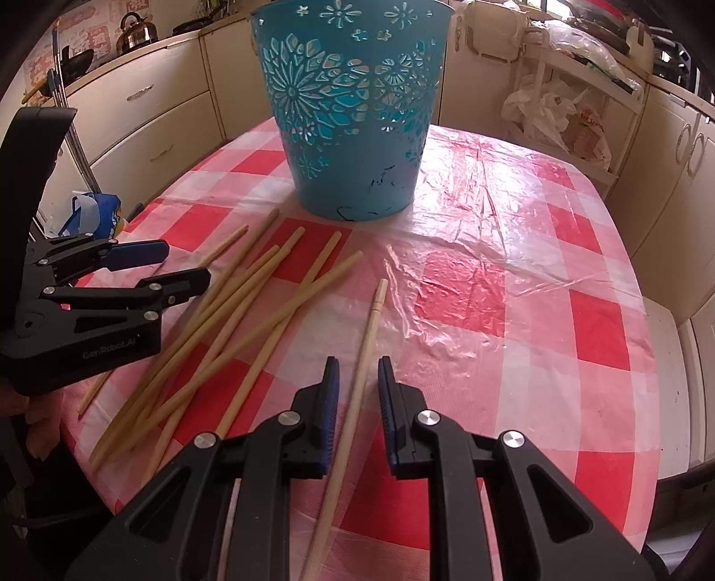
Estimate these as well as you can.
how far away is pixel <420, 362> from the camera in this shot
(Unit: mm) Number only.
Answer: 133
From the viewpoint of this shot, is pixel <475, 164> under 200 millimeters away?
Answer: Nope.
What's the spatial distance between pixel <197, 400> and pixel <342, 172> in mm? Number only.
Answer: 159
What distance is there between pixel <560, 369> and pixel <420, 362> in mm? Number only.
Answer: 86
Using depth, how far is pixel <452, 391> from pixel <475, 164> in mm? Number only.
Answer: 245
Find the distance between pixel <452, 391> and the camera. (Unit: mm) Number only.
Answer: 122
